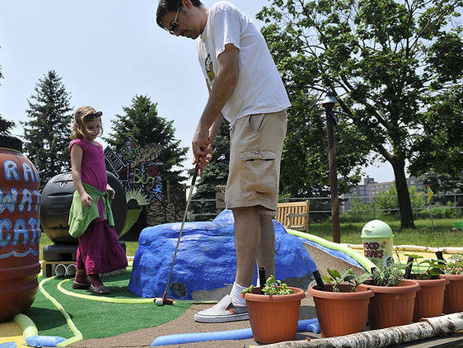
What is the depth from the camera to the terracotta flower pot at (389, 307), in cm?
209.0
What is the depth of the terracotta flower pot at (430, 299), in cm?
225.6
